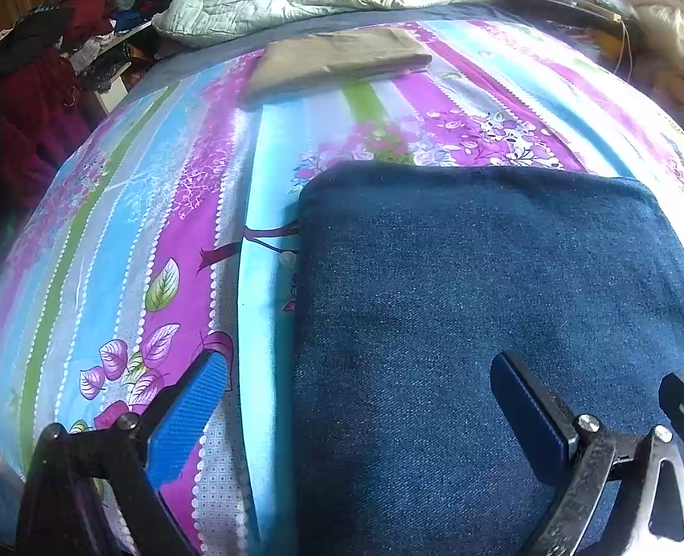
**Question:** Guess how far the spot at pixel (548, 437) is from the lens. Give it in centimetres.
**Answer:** around 6.2 centimetres

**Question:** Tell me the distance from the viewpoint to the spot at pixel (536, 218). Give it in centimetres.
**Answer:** around 16.8 centimetres

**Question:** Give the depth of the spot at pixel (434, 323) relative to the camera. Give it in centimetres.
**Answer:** around 15.2 centimetres

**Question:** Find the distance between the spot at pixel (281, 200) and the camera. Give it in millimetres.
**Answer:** around 258 millimetres

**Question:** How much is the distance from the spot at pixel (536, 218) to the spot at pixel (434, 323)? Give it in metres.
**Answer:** around 0.097 metres

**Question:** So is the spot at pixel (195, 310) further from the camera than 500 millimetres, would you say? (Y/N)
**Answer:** N

